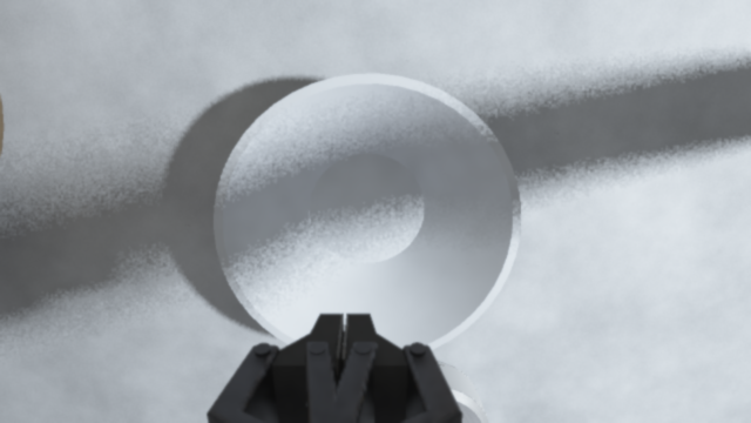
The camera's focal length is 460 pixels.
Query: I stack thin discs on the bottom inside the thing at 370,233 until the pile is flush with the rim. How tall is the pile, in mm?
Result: 40
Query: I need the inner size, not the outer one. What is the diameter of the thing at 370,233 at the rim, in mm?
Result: 152
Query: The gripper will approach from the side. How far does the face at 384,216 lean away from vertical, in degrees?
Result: 90
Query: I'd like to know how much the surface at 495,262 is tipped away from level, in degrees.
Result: 45
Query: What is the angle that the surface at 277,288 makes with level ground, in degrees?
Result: 45
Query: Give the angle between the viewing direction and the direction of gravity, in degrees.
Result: 18
